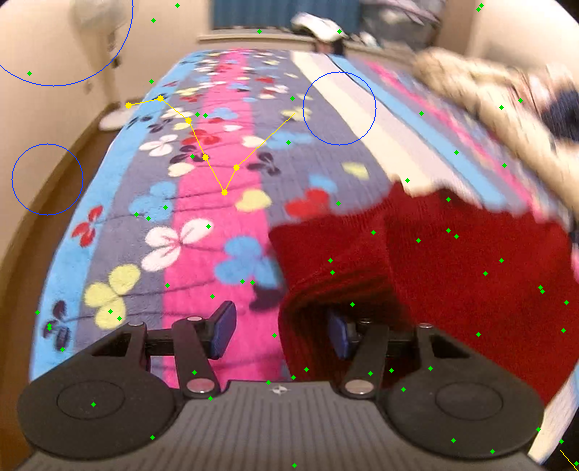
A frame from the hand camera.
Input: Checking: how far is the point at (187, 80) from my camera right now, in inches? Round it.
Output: 28 in
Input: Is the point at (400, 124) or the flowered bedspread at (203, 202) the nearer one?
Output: The flowered bedspread at (203, 202)
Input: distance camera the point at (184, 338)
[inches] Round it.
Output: 3 in
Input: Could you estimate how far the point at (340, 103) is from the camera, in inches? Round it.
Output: 25 in
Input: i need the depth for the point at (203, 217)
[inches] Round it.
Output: 12 in
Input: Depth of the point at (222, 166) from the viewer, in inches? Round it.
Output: 15 in
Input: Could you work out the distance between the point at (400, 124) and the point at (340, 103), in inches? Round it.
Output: 7 in
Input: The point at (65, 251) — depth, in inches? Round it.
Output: 10 in
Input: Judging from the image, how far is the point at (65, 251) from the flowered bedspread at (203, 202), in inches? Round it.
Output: 8 in
